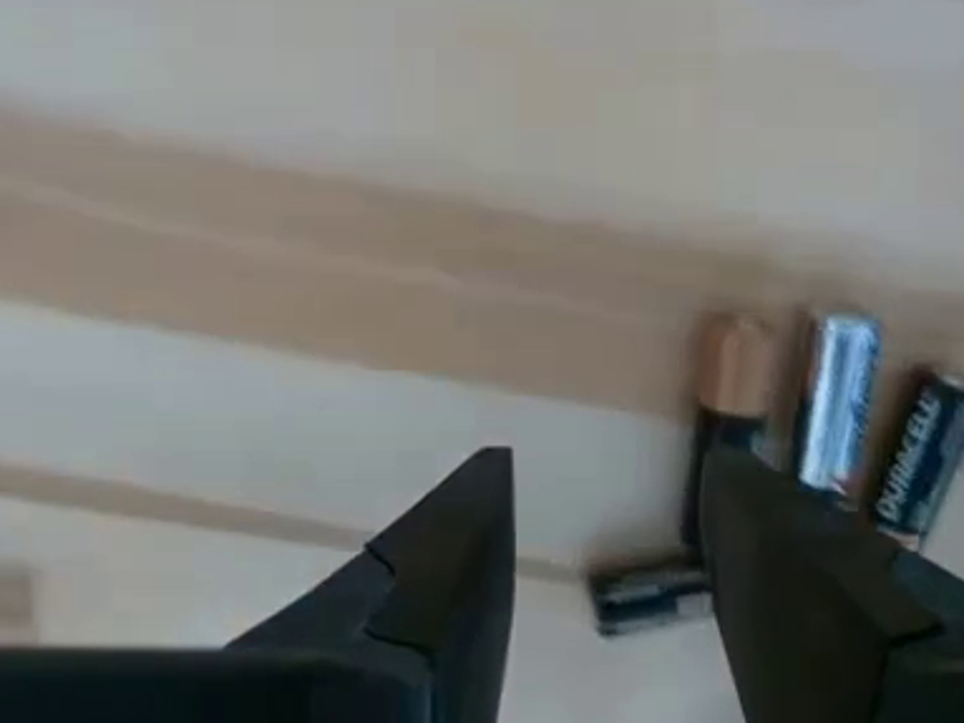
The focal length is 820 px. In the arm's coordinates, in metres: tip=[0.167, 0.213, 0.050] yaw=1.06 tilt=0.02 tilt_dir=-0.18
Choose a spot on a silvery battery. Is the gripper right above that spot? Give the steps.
Silvery battery: at (844, 331)
Going straight down, the gripper lands at: (576, 331)
Offset right in the picture ≈ 0.051 m
Offset up in the picture ≈ 0.002 m
Picture right, in the arm's axes = (cos(yaw), sin(yaw)) = (cos(1.06), sin(1.06)) = (0.489, 0.872)
Picture up, in the arm's axes = (-sin(yaw), cos(yaw)) = (-0.872, 0.489)
Move = offset right × picture right + offset up × picture up = 0.051 × (0.489, 0.872) + 0.002 × (-0.872, 0.489) = (0.023, 0.045) m
Goal = tip + move = (0.167, 0.213) + (0.023, 0.045) = (0.190, 0.258) m
Distance to move = √(0.023² + 0.045²) = 0.051 m
Lined up (within 0.02 m)? 0.051 ≥ 0.02, so no
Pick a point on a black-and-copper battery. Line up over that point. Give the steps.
Black-and-copper battery: at (950, 394)
Going straight down, the gripper lands at: (576, 331)
Offset right in the picture ≈ 0.075 m
Offset up in the picture ≈ -0.012 m
Picture right, in the arm's axes = (cos(yaw), sin(yaw)) = (cos(1.06), sin(1.06)) = (0.489, 0.872)
Picture up, in the arm's axes = (-sin(yaw), cos(yaw)) = (-0.872, 0.489)
Move = offset right × picture right + offset up × picture up = 0.075 × (0.489, 0.872) + (-0.012) × (-0.872, 0.489) = (0.047, 0.060) m
Goal = tip + move = (0.167, 0.213) + (0.047, 0.060) = (0.214, 0.273) m
Distance to move = √(0.047² + 0.060²) = 0.076 m
Lined up before moving (within 0.02 m)? 0.076 ≥ 0.02, so no
